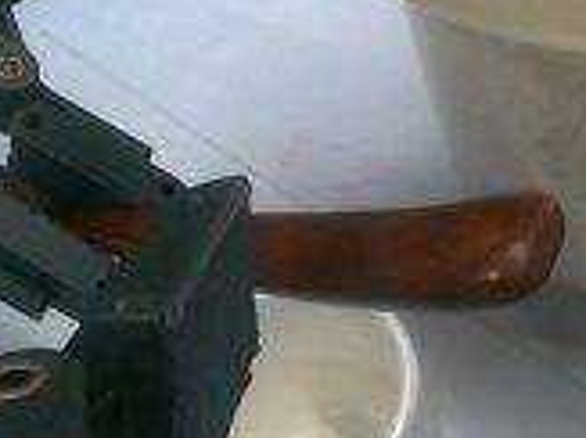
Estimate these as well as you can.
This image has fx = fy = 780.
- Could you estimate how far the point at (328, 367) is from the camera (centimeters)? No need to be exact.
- 21 cm.
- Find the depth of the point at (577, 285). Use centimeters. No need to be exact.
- 23 cm.
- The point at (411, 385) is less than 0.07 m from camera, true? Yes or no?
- No.
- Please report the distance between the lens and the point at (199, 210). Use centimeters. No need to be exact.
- 9 cm.
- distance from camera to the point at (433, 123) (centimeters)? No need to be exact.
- 33 cm.
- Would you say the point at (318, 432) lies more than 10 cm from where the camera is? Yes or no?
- Yes.
